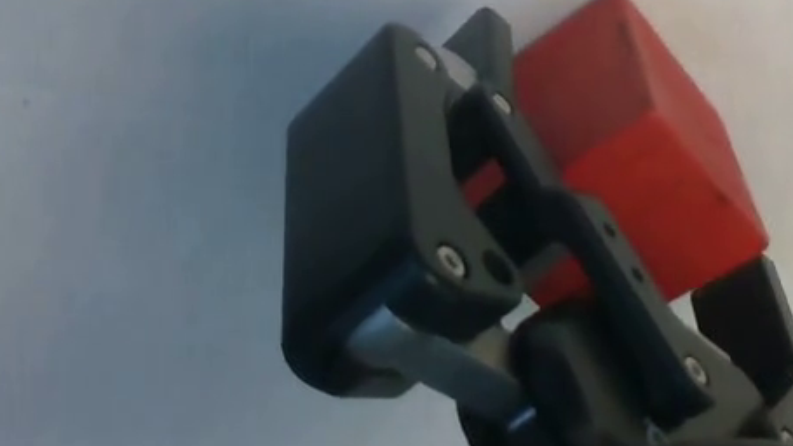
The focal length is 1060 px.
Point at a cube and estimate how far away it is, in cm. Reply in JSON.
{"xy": [645, 157], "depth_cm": 20.6}
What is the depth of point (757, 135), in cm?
26.8
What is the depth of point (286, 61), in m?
0.252
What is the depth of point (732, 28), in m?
0.249
